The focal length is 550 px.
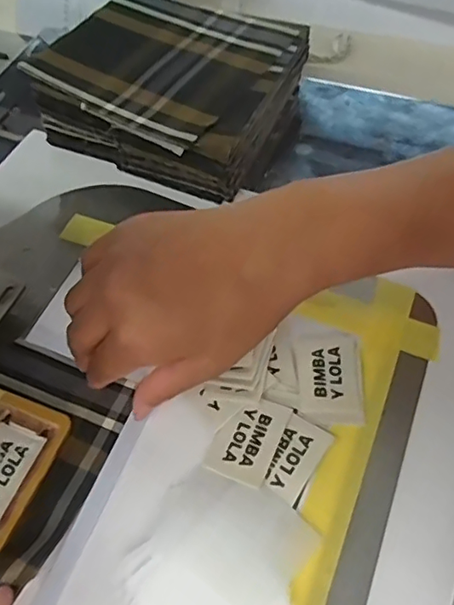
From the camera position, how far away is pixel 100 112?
39.3cm

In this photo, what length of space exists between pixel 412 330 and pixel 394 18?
0.340m

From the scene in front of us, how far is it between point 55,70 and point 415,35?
1.125 ft

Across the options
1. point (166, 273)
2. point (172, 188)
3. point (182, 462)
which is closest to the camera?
point (166, 273)

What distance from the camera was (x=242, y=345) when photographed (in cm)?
27.1

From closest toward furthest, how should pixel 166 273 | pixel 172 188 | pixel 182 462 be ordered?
pixel 166 273 → pixel 182 462 → pixel 172 188

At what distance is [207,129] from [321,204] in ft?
0.474

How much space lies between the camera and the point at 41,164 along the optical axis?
0.439 meters

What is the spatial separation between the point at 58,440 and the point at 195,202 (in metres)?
0.197

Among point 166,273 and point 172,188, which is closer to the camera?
point 166,273

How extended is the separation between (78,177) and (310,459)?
10.92 inches

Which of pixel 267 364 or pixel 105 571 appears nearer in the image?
pixel 105 571

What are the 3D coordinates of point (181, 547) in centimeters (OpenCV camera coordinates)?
(-2.3, 12.3, 27.2)

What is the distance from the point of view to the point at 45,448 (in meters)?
0.308

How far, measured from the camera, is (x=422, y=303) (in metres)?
0.354

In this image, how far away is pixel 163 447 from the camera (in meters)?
0.306

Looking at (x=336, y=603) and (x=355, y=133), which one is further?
(x=355, y=133)

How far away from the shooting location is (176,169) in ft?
1.308

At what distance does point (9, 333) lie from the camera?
0.352 metres

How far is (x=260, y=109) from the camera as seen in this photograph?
1.299 ft

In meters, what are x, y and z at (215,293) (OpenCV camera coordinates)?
(-0.006, -0.004, 0.254)

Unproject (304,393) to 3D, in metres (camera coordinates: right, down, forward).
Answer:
(0.045, 0.052, 0.316)

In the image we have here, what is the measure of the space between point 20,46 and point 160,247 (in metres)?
0.438
